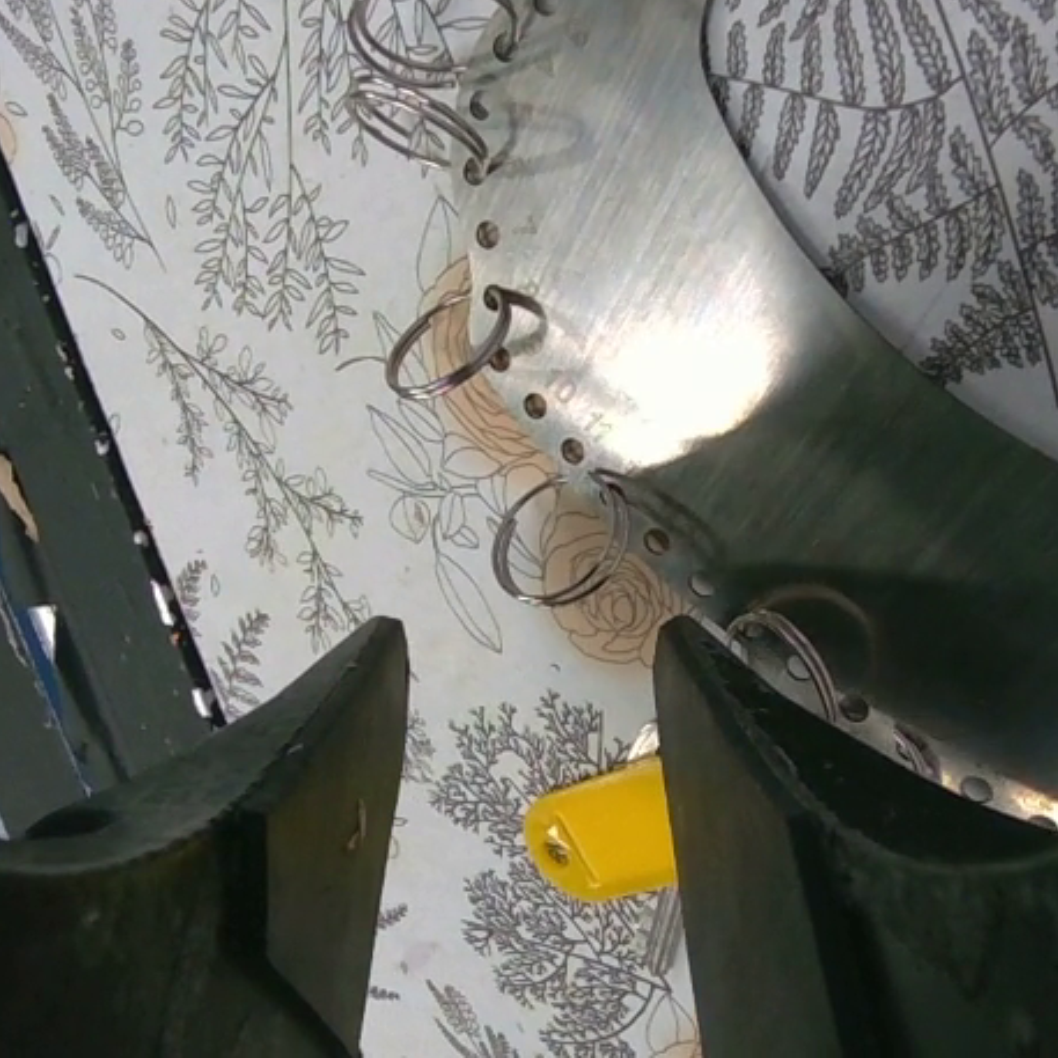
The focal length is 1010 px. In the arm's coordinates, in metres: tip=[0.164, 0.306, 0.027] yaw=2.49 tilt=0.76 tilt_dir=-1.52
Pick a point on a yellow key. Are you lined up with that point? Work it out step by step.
Yellow key: at (596, 825)
Where the gripper would land, going straight down: (601, 587)
Error right in the image ~ 0.001 m
Error up in the image ~ -0.044 m
Image right, in the arm's axes = (cos(yaw), sin(yaw)) = (cos(2.49), sin(2.49)) = (-0.795, 0.606)
Image up, in the arm's axes = (-sin(yaw), cos(yaw)) = (-0.606, -0.795)
Move = error right * image right + error up * image up = 0.001 * (-0.795, 0.606) + (-0.044) * (-0.606, -0.795) = (0.026, 0.036) m
Goal = tip + move = (0.164, 0.306) + (0.026, 0.036) = (0.190, 0.342) m
Length of the move = sqrt(0.026**2 + 0.036**2) = 0.044 m
Lined up (within 0.02 m)? 0.044 >= 0.02, so no
